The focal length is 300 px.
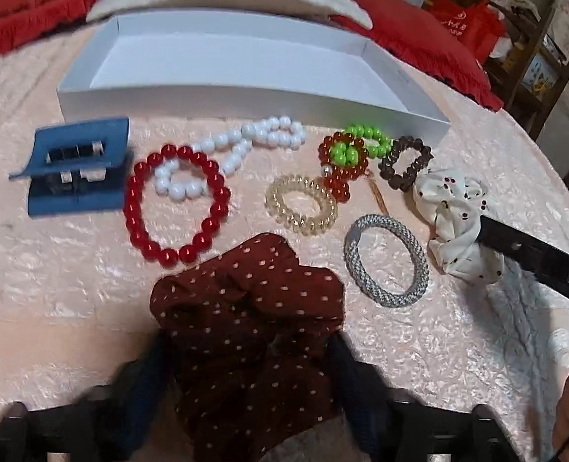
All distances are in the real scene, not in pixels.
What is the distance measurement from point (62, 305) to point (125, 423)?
0.08 metres

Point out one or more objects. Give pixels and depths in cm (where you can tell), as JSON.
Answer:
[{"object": "dark red dotted scrunchie", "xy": [247, 335], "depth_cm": 9.7}, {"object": "silver bangle", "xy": [390, 298]}, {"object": "red bead bracelet", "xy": [132, 203]}, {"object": "clear coil tie", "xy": [281, 203]}, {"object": "empty white box", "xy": [252, 96], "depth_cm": 19.6}, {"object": "blue hair clip", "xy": [75, 170], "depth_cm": 12.8}]

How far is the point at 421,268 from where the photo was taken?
0.574ft

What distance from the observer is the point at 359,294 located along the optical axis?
0.501ft

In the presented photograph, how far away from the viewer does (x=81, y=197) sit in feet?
0.44

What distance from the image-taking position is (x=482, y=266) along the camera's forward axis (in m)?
0.17

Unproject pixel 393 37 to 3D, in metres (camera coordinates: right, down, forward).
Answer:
(0.214, -0.365, 0.456)

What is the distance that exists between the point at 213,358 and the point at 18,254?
120mm

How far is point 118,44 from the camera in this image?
0.26 meters

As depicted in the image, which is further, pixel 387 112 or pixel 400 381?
pixel 387 112

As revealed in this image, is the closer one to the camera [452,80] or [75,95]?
[75,95]

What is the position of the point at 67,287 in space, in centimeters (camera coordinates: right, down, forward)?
(-10.1, 2.4, 11.2)

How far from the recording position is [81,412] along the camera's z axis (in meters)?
0.05

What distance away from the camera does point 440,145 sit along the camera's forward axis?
28.4 centimetres

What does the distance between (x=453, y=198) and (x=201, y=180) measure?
162 mm

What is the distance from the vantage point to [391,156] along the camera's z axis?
0.752 ft

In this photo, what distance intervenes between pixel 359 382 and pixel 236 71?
0.27m

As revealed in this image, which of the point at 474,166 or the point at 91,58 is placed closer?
the point at 91,58
